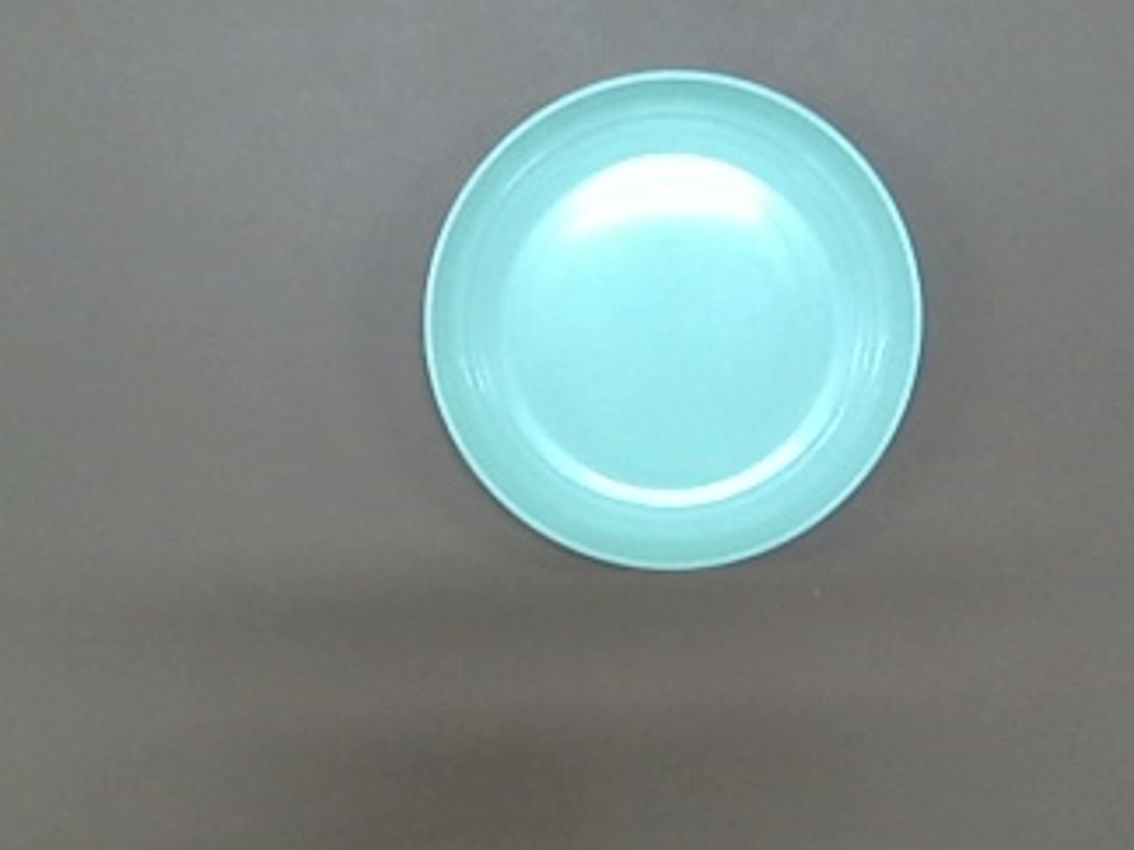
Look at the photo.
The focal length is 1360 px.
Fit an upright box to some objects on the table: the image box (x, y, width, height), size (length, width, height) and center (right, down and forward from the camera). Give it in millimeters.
- mint green plate: [424, 70, 500, 500]; [193, 193, 20]; [42, -41, 556] mm

